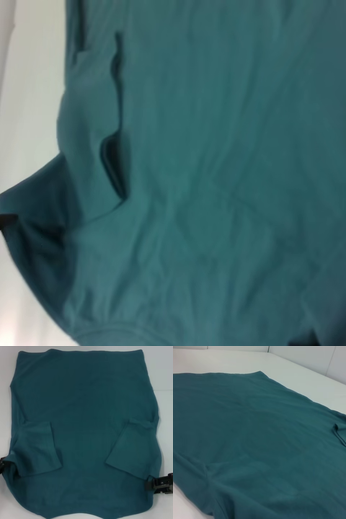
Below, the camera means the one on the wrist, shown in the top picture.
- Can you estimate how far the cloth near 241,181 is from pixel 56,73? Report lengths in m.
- 0.396 metres
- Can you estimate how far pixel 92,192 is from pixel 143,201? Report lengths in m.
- 0.086 metres
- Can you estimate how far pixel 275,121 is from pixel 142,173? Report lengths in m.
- 0.144 metres
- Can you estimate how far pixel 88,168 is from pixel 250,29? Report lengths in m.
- 0.222 metres
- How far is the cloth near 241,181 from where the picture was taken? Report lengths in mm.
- 267 millimetres
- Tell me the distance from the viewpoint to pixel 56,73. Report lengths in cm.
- 58.4 centimetres
